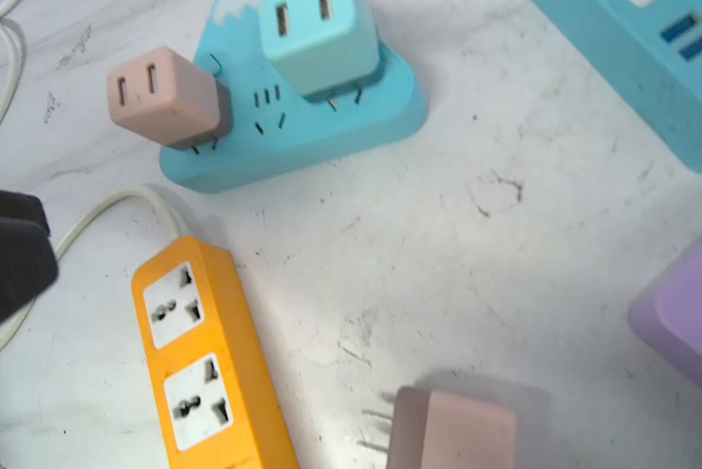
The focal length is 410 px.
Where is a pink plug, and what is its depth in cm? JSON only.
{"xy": [448, 448], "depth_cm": 15.2}
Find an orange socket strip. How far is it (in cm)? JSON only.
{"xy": [211, 399], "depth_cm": 19.1}
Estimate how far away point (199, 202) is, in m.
0.262
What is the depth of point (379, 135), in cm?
20.5
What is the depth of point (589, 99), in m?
0.184
